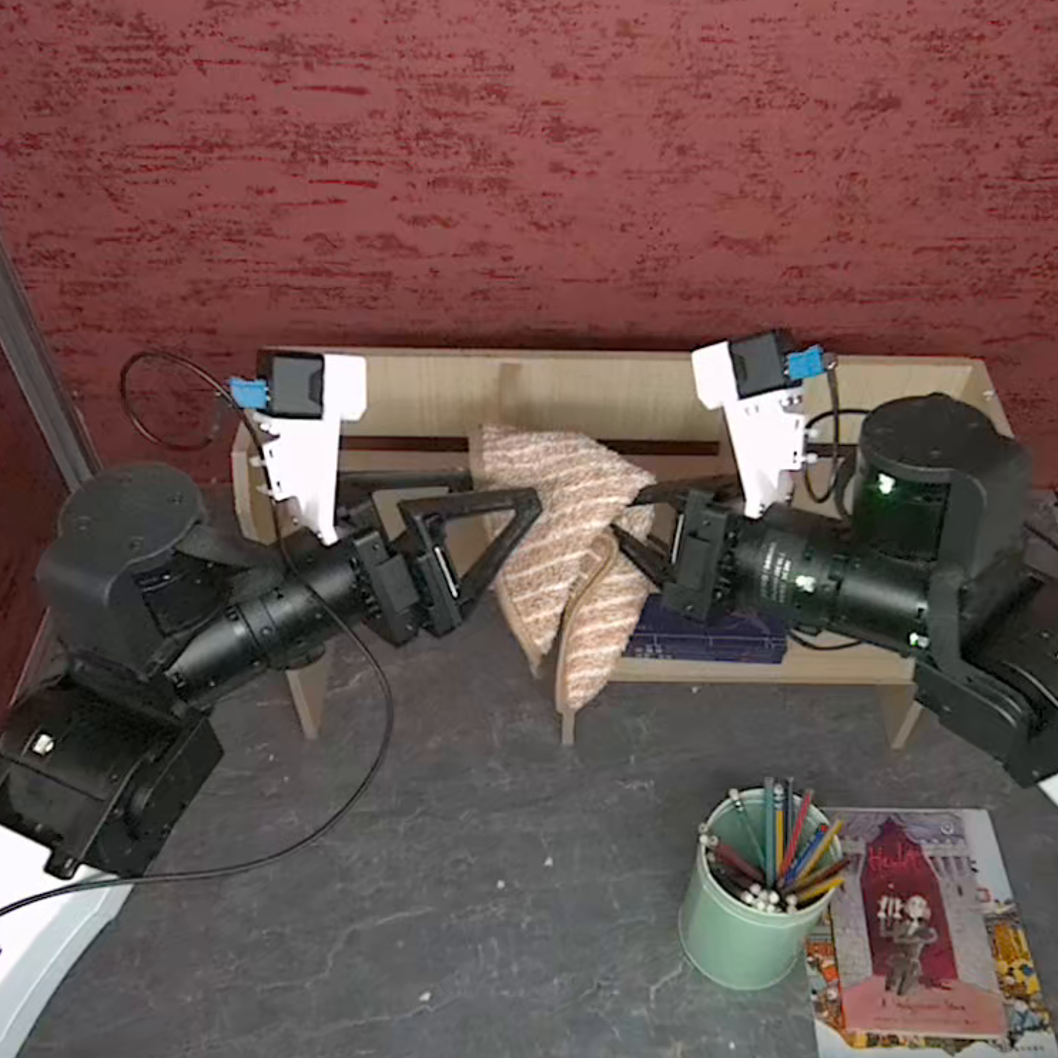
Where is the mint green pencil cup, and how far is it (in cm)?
(764, 863), 82.9 cm
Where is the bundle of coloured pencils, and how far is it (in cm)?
(780, 863), 82.5 cm
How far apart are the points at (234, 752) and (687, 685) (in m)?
0.46
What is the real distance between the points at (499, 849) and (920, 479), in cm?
62.1
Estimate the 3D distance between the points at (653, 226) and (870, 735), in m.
0.54
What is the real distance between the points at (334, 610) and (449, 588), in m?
0.06
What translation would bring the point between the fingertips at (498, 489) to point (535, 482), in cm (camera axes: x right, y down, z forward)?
2.0, -0.5, 1.2
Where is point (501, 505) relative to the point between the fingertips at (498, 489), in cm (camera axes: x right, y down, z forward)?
0.3, 1.2, -4.7
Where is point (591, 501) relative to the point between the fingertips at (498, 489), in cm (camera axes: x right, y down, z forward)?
5.0, 0.7, -0.8
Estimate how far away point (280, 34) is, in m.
0.86
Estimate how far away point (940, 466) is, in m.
0.43
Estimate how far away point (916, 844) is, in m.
0.94
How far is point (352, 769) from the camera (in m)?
1.00
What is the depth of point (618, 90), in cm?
89.3
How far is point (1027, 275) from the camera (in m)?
1.04
